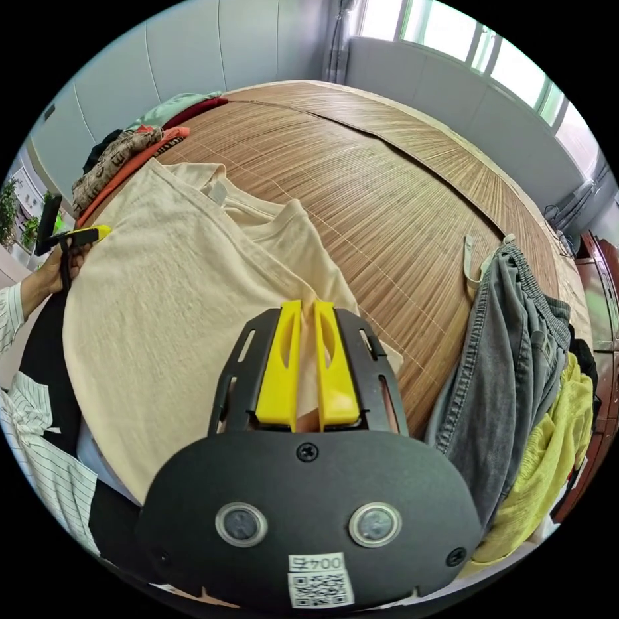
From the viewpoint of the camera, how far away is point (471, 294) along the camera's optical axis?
0.203m

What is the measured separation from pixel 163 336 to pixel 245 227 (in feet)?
0.496

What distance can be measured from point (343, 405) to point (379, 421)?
0.047 ft

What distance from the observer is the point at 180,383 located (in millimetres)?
140

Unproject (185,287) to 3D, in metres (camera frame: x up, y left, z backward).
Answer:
(0.023, 0.131, -0.169)

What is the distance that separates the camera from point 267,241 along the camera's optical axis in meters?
0.190

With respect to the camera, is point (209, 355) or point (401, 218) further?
point (401, 218)

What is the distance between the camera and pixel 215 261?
17.8cm

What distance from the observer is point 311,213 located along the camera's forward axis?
0.223m

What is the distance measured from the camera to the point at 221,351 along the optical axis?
0.152 metres

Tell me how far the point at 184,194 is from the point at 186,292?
0.176 metres

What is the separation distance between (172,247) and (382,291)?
256 mm

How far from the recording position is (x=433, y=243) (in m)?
0.225

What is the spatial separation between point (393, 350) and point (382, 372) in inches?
4.41

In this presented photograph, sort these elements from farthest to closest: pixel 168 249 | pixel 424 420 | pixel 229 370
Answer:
pixel 168 249 → pixel 424 420 → pixel 229 370

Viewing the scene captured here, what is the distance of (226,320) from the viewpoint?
6.35 inches

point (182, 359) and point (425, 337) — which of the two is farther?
point (425, 337)

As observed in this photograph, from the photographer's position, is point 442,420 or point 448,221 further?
point 448,221

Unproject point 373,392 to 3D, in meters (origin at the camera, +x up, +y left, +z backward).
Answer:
(-0.032, -0.025, -0.065)

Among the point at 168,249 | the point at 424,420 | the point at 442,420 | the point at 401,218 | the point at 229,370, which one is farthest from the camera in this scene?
the point at 401,218

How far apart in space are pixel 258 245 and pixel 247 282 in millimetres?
44

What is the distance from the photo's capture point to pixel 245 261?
0.182m

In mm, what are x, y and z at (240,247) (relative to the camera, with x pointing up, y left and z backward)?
(67, 75, -186)
